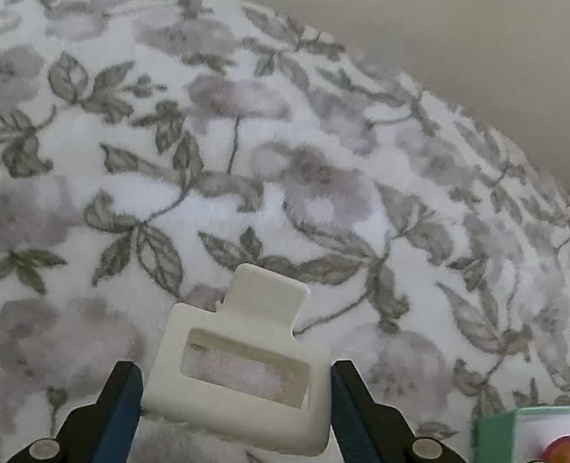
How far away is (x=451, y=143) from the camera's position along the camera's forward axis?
329 millimetres

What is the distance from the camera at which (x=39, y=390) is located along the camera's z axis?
13.3cm

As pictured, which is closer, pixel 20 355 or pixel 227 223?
pixel 20 355

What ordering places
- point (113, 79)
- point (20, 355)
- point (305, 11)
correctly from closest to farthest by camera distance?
1. point (20, 355)
2. point (113, 79)
3. point (305, 11)

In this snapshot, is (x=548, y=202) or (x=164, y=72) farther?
(x=548, y=202)

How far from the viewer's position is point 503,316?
252 mm

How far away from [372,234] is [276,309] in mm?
128

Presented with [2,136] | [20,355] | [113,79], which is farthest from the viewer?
[113,79]

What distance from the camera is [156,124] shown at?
0.22 meters

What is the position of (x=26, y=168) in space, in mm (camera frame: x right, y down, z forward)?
(-130, -35, 179)

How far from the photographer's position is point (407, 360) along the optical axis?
8.08 inches

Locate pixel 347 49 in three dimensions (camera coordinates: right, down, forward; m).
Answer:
(0.059, -0.163, 0.343)

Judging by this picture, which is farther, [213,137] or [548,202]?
[548,202]

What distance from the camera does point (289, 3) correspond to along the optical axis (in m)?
0.35

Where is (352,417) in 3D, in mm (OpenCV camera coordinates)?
(17, 43, 89)

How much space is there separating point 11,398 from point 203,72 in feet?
0.74

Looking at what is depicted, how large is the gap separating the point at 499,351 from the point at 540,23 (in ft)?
1.04

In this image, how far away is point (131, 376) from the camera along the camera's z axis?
9.4 cm

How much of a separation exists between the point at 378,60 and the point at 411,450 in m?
0.35

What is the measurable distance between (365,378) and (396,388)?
0.77 inches

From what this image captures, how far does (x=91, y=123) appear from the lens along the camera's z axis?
0.679 ft

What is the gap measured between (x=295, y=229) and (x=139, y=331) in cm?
9.6

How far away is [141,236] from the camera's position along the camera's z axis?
7.25 inches
